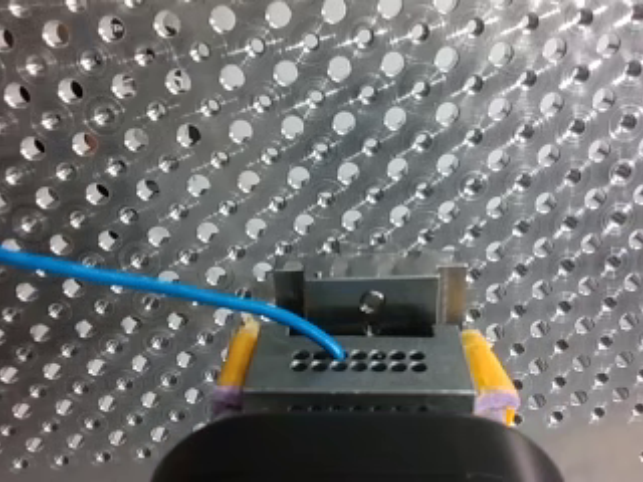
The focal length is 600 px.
Question: Quick one: depth of the grey connector located at (x=356, y=368)? Roughly is fine.
Answer: The depth of the grey connector located at (x=356, y=368) is 110 mm.

Question: Depth to the spot at pixel (x=314, y=213), please. Roughly is fine.
Answer: From the viewpoint of this photo, the spot at pixel (x=314, y=213) is 244 mm away.

Question: Estimate the camera's range to the metal holder located at (x=370, y=296). Roughly is fine.
Answer: The image puts the metal holder located at (x=370, y=296) at a depth of 119 mm.

Question: Depth reading at the spot at pixel (x=473, y=227)? Roughly is fine.
Answer: The camera is separated from the spot at pixel (x=473, y=227) by 246 mm.

Question: What is the Euclidean distance between the metal holder located at (x=370, y=296) and the spot at pixel (x=314, y=213)? Roughly is fine.
Answer: A string stretched from the metal holder located at (x=370, y=296) to the spot at pixel (x=314, y=213) would measure 127 mm.

Question: Based on this photo, what's the distance between the grey connector located at (x=356, y=368) and the spot at pixel (x=404, y=390)? Roughly is fine.
Answer: Measured in 3D, the distance from the grey connector located at (x=356, y=368) to the spot at pixel (x=404, y=390) is 11 mm.

Question: From this vantage point, how far off is the spot at pixel (x=404, y=390)? Roughly is fine.
Answer: Relative to the camera, the spot at pixel (x=404, y=390) sits at a depth of 102 mm.

